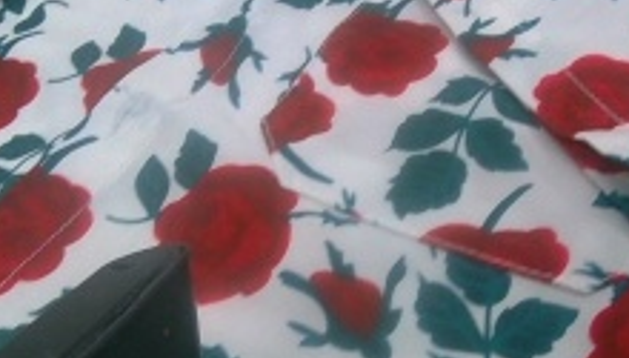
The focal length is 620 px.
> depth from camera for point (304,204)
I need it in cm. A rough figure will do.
Approx. 14 centimeters
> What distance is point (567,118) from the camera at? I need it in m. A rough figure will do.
Approx. 0.13 meters
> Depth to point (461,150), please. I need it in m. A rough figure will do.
Approx. 0.14 meters
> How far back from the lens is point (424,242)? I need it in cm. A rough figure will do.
Approx. 13 centimeters
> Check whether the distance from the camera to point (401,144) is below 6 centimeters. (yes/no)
No
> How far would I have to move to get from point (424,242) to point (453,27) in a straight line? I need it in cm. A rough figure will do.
Approx. 6 centimeters
